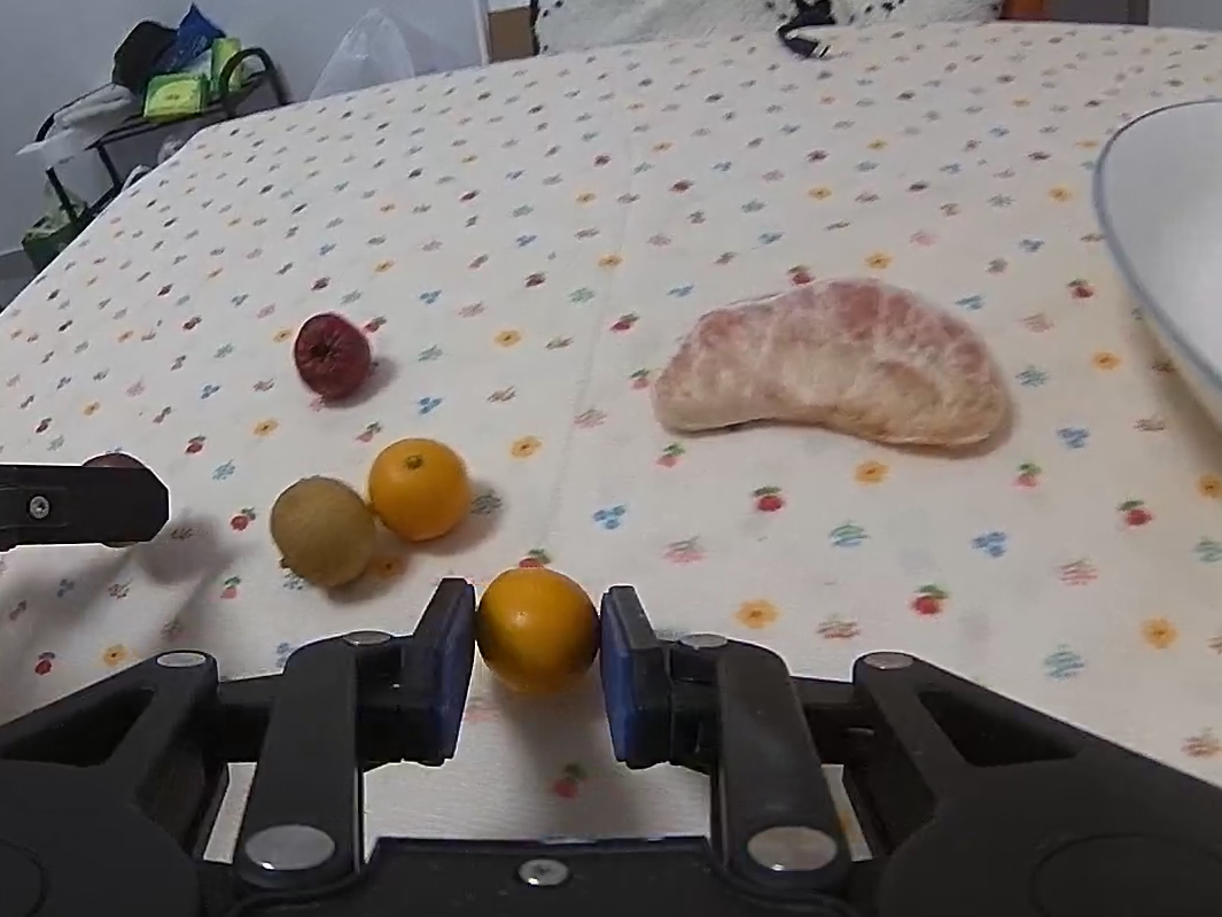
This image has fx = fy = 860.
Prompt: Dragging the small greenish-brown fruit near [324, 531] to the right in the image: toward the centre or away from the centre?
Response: Toward the centre.

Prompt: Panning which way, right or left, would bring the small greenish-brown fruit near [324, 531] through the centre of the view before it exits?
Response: Left.

